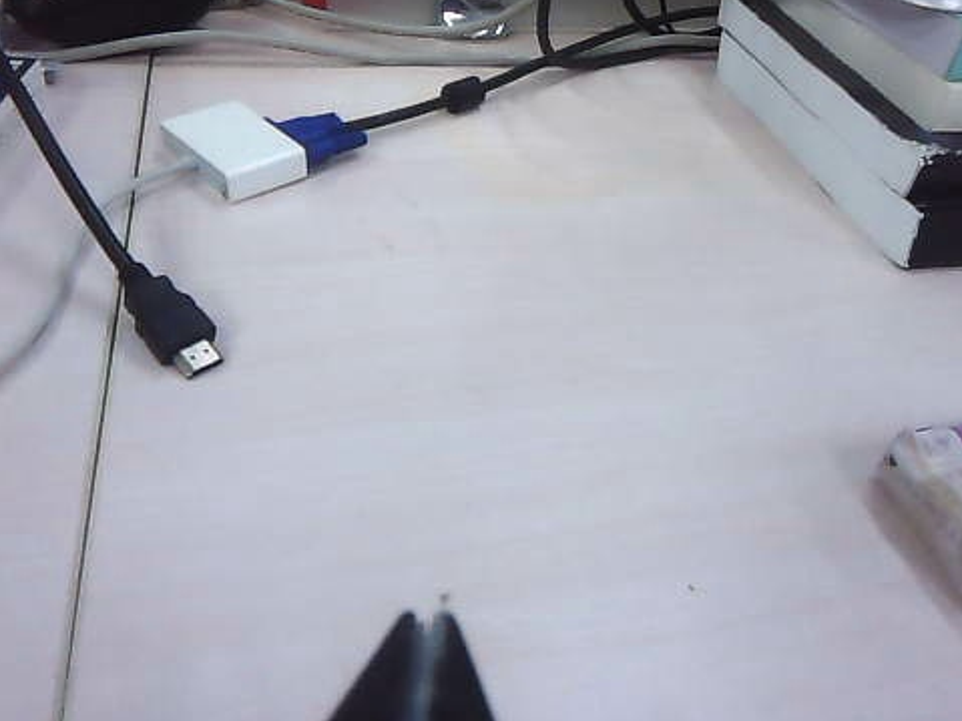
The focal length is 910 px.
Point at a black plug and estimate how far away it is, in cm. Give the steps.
Pixel: (173, 328)
Opposite edges: (145, 342), (194, 300)
Size in the image = √((194 − 145)² + (342 − 300)²) = 65 px
Physical size ≈ 2.1 cm
Depth = focal length × physical size / size in the image = 910 × 2.1 / 65 = 29.4 cm
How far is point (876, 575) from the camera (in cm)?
26.6
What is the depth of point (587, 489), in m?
0.281
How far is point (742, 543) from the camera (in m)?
0.270
